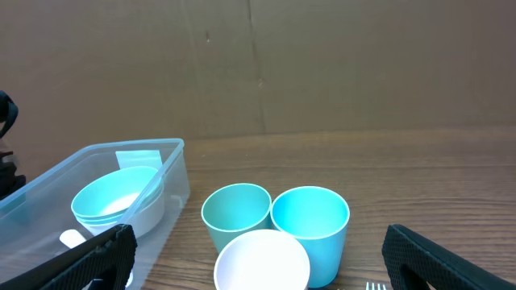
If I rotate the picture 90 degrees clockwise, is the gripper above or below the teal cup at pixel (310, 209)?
Above.
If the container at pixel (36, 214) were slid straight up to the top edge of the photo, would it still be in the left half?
Yes.
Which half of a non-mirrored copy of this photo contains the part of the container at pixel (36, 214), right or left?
Left.
